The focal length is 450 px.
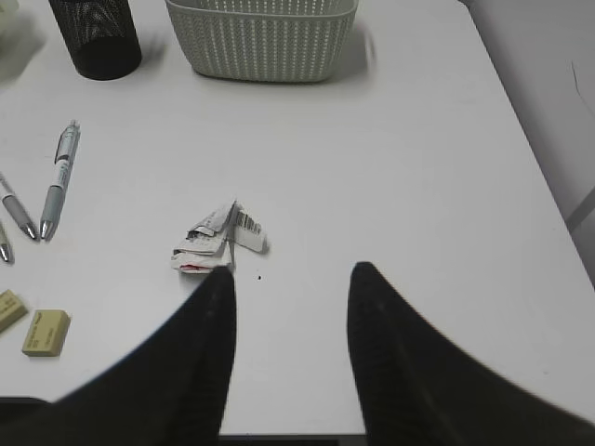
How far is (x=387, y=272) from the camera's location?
369 millimetres

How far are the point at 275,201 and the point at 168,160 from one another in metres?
0.11

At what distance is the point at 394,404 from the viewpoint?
7.9 cm

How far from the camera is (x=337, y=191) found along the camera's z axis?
417mm

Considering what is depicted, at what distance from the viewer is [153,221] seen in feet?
1.29

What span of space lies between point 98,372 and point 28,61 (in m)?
0.38

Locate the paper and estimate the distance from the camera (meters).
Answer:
(215, 240), 0.365 meters

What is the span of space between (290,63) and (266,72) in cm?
3.0

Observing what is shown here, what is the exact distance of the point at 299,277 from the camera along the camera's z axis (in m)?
0.36

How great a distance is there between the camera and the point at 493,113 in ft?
1.60

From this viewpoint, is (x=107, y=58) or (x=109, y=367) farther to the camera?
(x=107, y=58)

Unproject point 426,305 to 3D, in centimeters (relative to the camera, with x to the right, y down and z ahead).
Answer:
(9.8, 7.6, 35.3)

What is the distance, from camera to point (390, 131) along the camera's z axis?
0.47 m

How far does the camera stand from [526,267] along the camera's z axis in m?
0.38

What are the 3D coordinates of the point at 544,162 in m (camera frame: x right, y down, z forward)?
(0.246, -0.044, 0.462)

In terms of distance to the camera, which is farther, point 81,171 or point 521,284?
point 81,171

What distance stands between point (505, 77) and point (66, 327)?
517 mm

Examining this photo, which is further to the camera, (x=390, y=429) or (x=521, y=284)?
(x=521, y=284)
